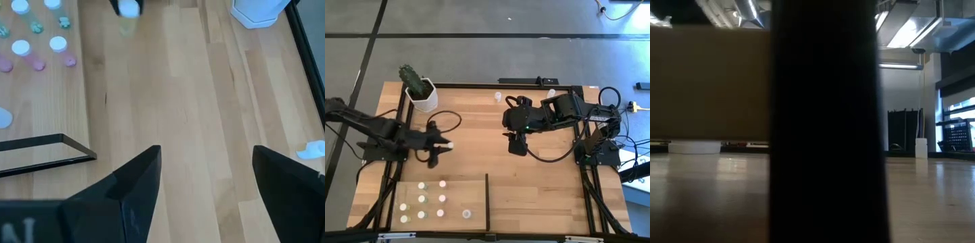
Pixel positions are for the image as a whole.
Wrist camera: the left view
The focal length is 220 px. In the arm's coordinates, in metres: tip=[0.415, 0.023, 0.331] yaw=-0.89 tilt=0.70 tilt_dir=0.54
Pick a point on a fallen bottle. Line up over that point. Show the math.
Fallen bottle: at (313, 150)
Where the gripper would land: (168, 185)
Offset right in the picture: about 0.286 m
Offset up in the picture: about 0.067 m
Picture right, in the arm's axes = (cos(yaw), sin(yaw)) = (cos(-0.89), sin(-0.89)) = (0.629, -0.777)
Picture up, in the arm's axes = (-sin(yaw), cos(yaw)) = (0.777, 0.629)
Move = offset right * picture right + offset up * picture up = 0.286 * (0.629, -0.777) + 0.067 * (0.777, 0.629) = (0.232, -0.180) m
New position = tip + move = (0.415, 0.023) + (0.232, -0.180) = (0.647, -0.157) m
Distance to move = sqrt(0.232^2 + (-0.180)^2) = 0.294 m
Lined up before moving (within 0.02 m)? 0.294 >= 0.02, so no
